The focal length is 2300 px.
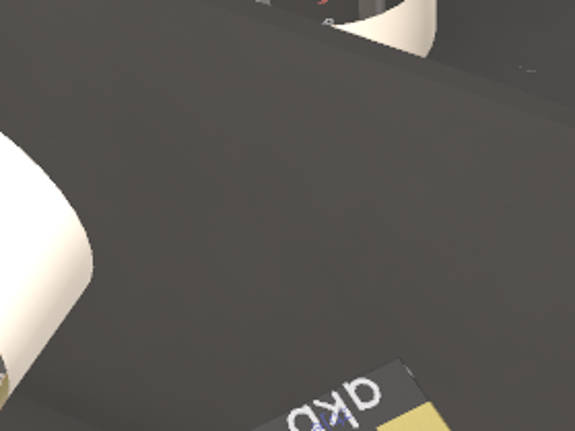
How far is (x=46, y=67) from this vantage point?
2.148ft

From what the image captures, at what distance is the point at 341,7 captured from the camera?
2.792 feet

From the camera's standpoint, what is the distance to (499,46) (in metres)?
0.904

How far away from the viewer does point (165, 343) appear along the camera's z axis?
72.3cm
